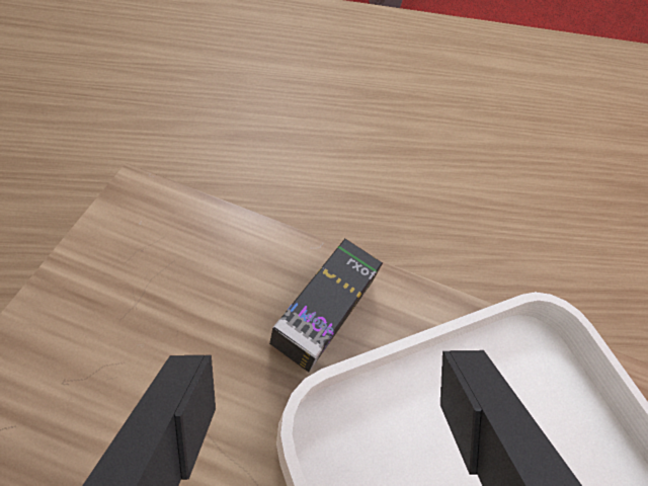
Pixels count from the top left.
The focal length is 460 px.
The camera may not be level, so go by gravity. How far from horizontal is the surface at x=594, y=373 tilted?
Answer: Approximately 90°.
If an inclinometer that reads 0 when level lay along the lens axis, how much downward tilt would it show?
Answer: Approximately 56°.
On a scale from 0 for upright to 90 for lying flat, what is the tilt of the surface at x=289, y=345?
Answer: Approximately 1°.
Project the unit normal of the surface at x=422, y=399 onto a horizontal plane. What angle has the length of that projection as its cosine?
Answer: Approximately 90°.
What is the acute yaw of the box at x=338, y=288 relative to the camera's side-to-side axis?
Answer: Approximately 56°.
